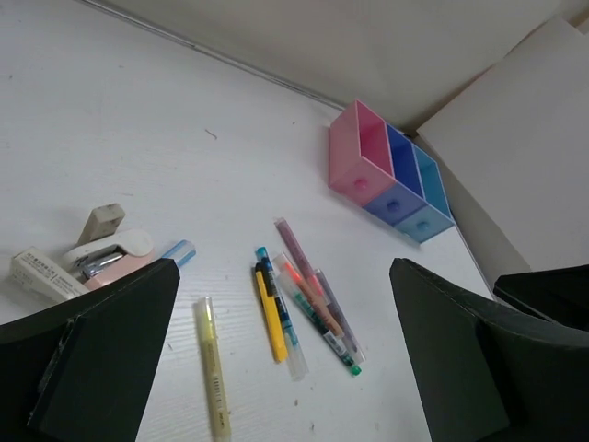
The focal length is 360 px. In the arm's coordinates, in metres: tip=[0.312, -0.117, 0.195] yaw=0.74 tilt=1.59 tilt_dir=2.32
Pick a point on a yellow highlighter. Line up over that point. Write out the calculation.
Yellow highlighter: at (272, 319)
Spot straight below the gripper: (139, 381)
Error right in the picture ~ 0.109 m
Error up in the picture ~ 0.076 m
Picture right, in the arm's axes = (cos(yaw), sin(yaw)) = (cos(0.74), sin(0.74)) = (0.738, 0.674)
Picture up, in the arm's axes = (-sin(yaw), cos(yaw)) = (-0.674, 0.738)
Move = error right * picture right + error up * picture up = 0.109 * (0.738, 0.674) + 0.076 * (-0.674, 0.738) = (0.029, 0.130) m
Goal = tip + move = (0.312, -0.117) + (0.029, 0.130) = (0.341, 0.013) m
Distance to move = sqrt(0.029**2 + 0.130**2) = 0.133 m
Lined up already (within 0.02 m)? 0.133 >= 0.02, so no
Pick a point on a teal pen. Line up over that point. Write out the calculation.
Teal pen: at (285, 281)
Spot straight below the gripper: (139, 381)
Error right in the picture ~ 0.128 m
Error up in the picture ~ 0.132 m
Picture right, in the arm's axes = (cos(yaw), sin(yaw)) = (cos(0.74), sin(0.74)) = (0.738, 0.674)
Picture up, in the arm's axes = (-sin(yaw), cos(yaw)) = (-0.674, 0.738)
Move = error right * picture right + error up * picture up = 0.128 * (0.738, 0.674) + 0.132 * (-0.674, 0.738) = (0.005, 0.184) m
Goal = tip + move = (0.312, -0.117) + (0.005, 0.184) = (0.317, 0.067) m
Distance to move = sqrt(0.005**2 + 0.184**2) = 0.184 m
Lined up already (within 0.02 m)? 0.184 >= 0.02, so no
